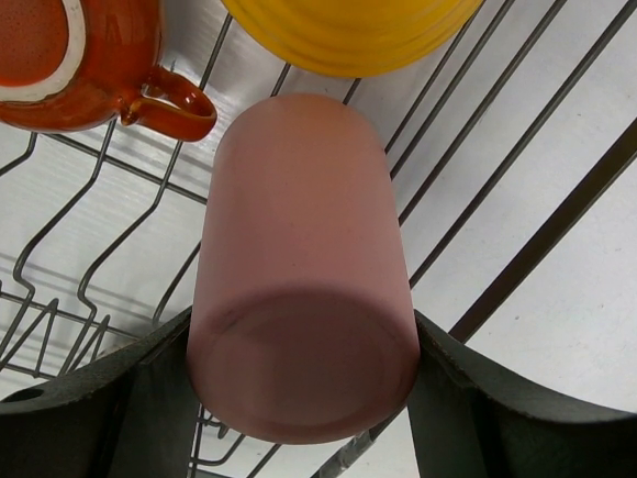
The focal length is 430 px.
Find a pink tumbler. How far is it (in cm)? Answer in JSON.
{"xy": [298, 262], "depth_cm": 10.0}
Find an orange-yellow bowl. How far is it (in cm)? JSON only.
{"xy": [347, 29], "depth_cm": 15.9}
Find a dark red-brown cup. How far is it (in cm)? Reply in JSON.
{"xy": [52, 52], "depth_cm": 12.6}
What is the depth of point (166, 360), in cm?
10.2
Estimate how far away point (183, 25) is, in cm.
19.7
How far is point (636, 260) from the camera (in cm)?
29.5
